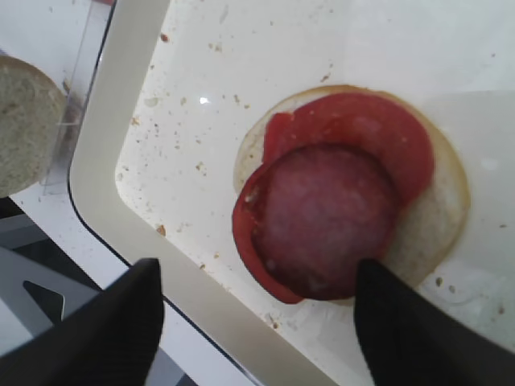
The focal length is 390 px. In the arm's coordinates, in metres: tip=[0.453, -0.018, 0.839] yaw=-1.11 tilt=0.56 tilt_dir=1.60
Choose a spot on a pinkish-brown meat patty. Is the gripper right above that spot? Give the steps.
Pinkish-brown meat patty: at (326, 217)
Going straight down, the gripper lands at: (298, 259)
Gap right in the image: about 0.011 m
Gap up in the image: about 0.017 m
Image right, in the arm's axes = (cos(yaw), sin(yaw)) = (cos(-1.11), sin(-1.11)) = (0.445, -0.896)
Image up, in the arm's axes = (-sin(yaw), cos(yaw)) = (0.896, 0.445)
Move = gap right * image right + gap up * image up = 0.011 * (0.445, -0.896) + 0.017 * (0.896, 0.445) = (0.020, -0.002) m
New position = tip + move = (0.453, -0.018) + (0.020, -0.002) = (0.473, -0.020) m
Distance to move = sqrt(0.020^2 + (-0.002)^2) = 0.02010 m
Lined up (within 0.02 m)? 0.02010 >= 0.02, so no
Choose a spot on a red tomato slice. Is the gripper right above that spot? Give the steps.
Red tomato slice: at (378, 128)
Going straight down, the gripper lands at: (298, 259)
Gap right in the image: about 0.024 m
Gap up in the image: about 0.048 m
Image right, in the arm's axes = (cos(yaw), sin(yaw)) = (cos(-1.11), sin(-1.11)) = (0.445, -0.896)
Image up, in the arm's axes = (-sin(yaw), cos(yaw)) = (0.896, 0.445)
Move = gap right * image right + gap up * image up = 0.024 * (0.445, -0.896) + 0.048 * (0.896, 0.445) = (0.054, 0.000) m
New position = tip + move = (0.453, -0.018) + (0.054, 0.000) = (0.507, -0.018) m
Distance to move = sqrt(0.054^2 + 0.000^2) = 0.054 m
Lined up (within 0.02 m)? 0.054 >= 0.02, so no
